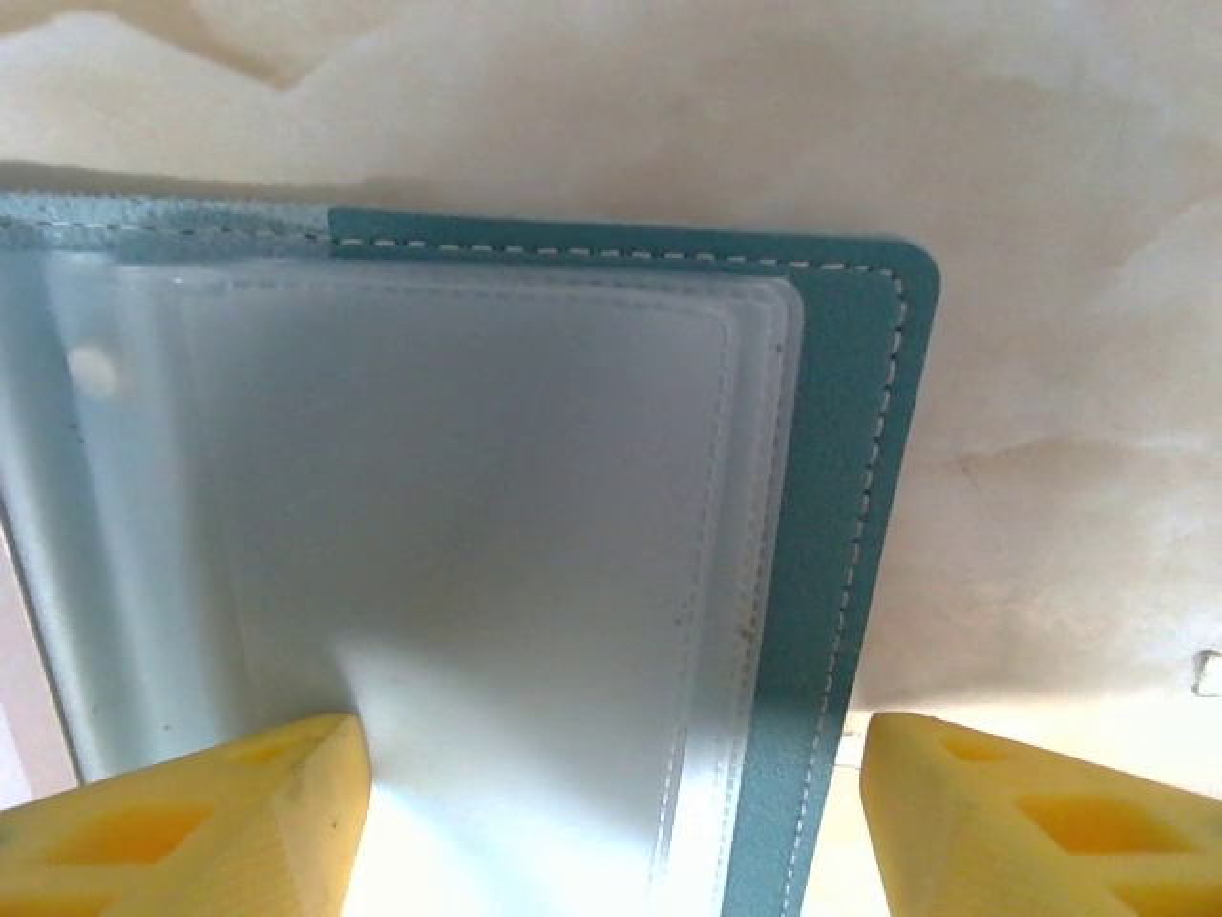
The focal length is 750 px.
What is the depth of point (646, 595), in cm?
8.5
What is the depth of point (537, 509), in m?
0.081
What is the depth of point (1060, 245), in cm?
7.8
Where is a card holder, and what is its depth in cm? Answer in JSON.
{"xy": [493, 491], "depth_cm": 8.0}
